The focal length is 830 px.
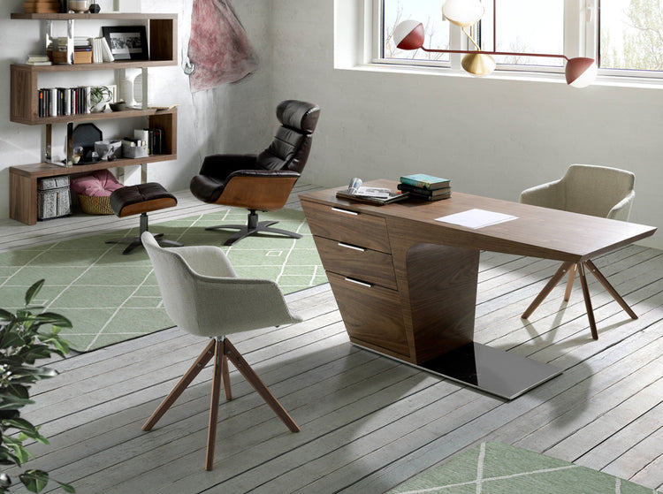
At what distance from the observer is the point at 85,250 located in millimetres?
5852

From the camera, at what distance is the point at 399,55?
25.1ft

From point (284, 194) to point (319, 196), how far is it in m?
2.06

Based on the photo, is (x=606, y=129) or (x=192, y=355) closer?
(x=192, y=355)

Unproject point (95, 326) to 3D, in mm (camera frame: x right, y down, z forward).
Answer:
(-1249, 422, 4410)

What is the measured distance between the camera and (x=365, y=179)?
780 cm

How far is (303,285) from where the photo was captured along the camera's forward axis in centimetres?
516

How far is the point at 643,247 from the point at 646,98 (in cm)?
107

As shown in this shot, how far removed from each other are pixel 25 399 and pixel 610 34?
5.65m

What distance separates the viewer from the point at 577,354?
408 centimetres

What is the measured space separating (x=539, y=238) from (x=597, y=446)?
841mm

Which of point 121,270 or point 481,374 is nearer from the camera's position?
point 481,374

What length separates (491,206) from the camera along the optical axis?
396 centimetres

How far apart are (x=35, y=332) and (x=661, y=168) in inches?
205

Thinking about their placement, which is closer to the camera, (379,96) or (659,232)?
(659,232)

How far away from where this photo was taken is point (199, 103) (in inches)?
309

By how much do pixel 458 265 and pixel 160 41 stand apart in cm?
431

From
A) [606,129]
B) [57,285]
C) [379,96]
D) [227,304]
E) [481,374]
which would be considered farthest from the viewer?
[379,96]

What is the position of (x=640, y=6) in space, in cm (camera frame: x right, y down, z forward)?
(222, -173, 598)

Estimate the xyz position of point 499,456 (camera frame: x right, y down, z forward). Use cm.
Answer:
(62, 78, 309)

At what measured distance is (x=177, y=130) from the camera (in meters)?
7.58

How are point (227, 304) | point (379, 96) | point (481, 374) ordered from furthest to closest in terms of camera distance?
point (379, 96), point (481, 374), point (227, 304)

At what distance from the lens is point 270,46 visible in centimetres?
835
